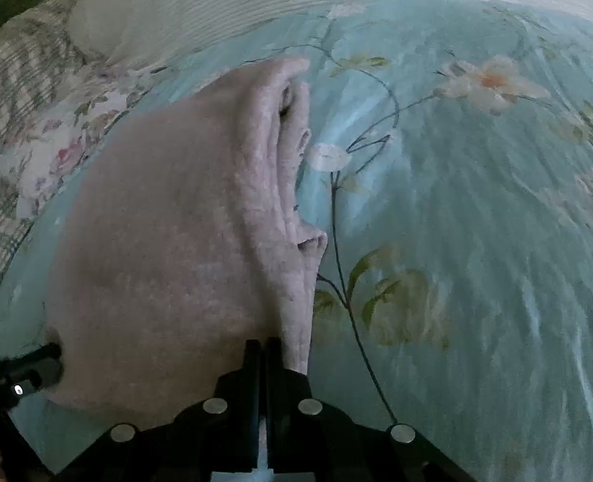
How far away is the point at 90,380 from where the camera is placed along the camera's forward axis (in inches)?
4.86

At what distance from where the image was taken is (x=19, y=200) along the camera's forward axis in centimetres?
41.6

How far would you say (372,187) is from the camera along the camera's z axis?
16.9 cm

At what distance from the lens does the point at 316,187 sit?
7.32 inches

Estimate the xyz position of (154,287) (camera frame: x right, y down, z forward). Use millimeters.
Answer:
(-67, 21, 128)

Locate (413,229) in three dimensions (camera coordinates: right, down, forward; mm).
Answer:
(57, -6, 137)

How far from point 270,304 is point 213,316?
2.6 cm

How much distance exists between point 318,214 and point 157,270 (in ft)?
0.309

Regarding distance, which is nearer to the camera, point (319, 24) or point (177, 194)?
point (177, 194)

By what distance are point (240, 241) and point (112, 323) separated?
8.3cm

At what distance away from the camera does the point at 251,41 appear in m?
0.378

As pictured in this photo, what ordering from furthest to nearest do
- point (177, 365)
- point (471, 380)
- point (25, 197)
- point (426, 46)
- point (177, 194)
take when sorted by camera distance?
point (25, 197) → point (426, 46) → point (177, 194) → point (177, 365) → point (471, 380)

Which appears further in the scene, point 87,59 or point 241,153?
point 87,59

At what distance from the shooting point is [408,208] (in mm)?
147

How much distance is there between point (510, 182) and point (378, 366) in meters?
0.115

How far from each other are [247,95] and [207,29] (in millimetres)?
458

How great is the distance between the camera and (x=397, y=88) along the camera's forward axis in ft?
0.730

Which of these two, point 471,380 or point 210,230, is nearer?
point 471,380

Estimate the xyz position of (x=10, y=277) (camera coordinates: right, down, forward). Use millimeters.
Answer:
(-480, 45, 326)

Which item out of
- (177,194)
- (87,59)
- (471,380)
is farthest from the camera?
(87,59)

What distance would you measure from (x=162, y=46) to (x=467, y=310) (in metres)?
0.702

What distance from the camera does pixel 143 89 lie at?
532 mm

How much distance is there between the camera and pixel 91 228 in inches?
6.27
